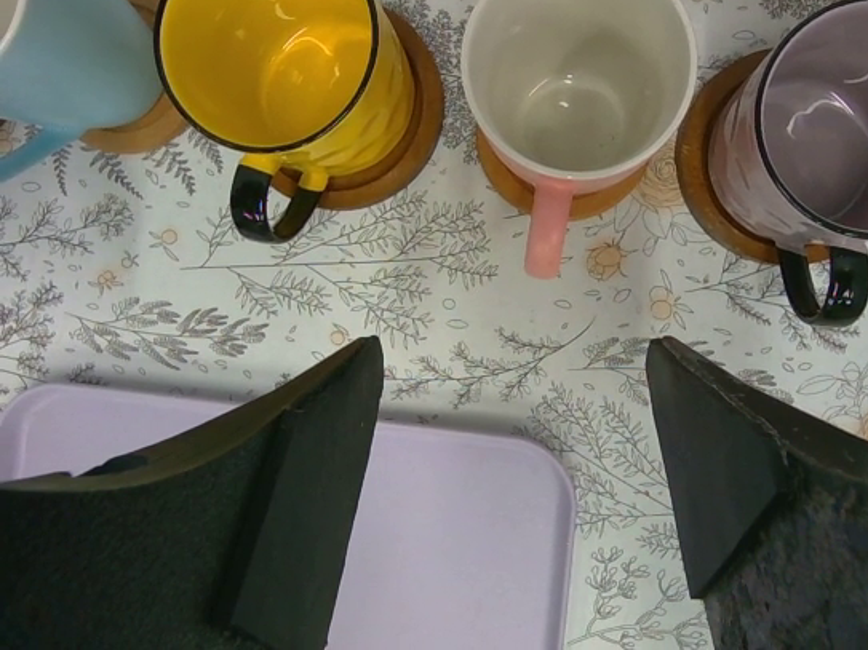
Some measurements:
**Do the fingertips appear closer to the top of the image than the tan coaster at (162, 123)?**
No

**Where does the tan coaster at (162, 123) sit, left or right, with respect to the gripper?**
Left

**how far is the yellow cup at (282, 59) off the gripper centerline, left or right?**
Left by 117 millimetres

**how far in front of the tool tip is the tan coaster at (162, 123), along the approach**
~188 millimetres

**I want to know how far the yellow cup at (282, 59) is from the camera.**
~310 millimetres

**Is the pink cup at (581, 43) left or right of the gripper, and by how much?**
Right by 29 millimetres

